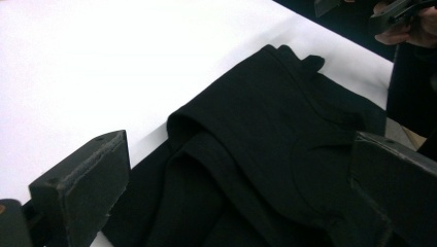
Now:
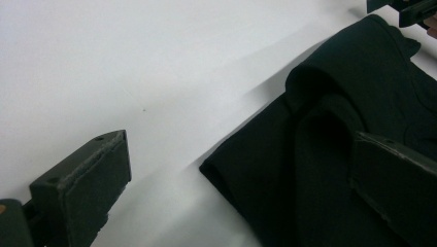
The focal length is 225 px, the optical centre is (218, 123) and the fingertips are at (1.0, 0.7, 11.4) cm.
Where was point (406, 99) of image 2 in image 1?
[299, 115]
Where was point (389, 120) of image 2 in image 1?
[271, 140]
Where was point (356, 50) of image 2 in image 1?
[236, 86]
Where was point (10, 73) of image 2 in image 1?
out of view
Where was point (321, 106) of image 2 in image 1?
[183, 147]
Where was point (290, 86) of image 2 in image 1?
[171, 130]
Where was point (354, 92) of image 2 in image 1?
[219, 127]
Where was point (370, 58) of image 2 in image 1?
[252, 89]
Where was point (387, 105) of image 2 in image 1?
[269, 127]
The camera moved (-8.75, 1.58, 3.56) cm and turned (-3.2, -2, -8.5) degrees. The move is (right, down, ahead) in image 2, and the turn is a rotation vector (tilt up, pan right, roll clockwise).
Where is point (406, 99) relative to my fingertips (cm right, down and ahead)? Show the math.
Same point in image 1: (299, 115)
Lens distortion: small
Without the rotation = (299, 115) rotated by (3.2, 2, 8.5) degrees = (309, 115)
Shift in x = 309 - 406 = -97 px
Pixels from centre = 309 - 218 = 91 px
Depth = (focal length * move right - pixels from centre * move ahead) / shift = (225 * (-8.75) - 91 * 3.56) / (-97) = (-1968.75 - 323.96) / (-97) = -2292.71 / (-97) = 23.6 cm
Right of the camera: about 20.0 cm
Down from the camera: about -2.6 cm
From the fingertips = (right, down, depth) - fingertips = (20.0, -2.6, 23.6) - (1.0, 0.7, 11.4) = (19.0, -3.3, 12.2) cm
Between the fingers? no
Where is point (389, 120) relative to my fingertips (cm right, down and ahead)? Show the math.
Same point in image 1: (271, 140)
Lens distortion: small
Without the rotation = (271, 140) rotated by (3.2, 2, 8.5) degrees = (277, 136)
Shift in x = 277 - 389 = -112 px
Pixels from centre = 277 - 218 = 59 px
Depth = (focal length * move right - pixels from centre * move ahead) / shift = (225 * (-8.75) - 59 * 3.56) / (-112) = (-1968.75 - 210.04) / (-112) = -2178.79 / (-112) = 19.5 cm
Right of the camera: about 15.0 cm
Down from the camera: about -0.2 cm
From the fingertips = (right, down, depth) - fingertips = (15.0, -0.2, 19.5) - (1.0, 0.7, 11.4) = (14.0, -0.9, 8.1) cm
Between the fingers? no
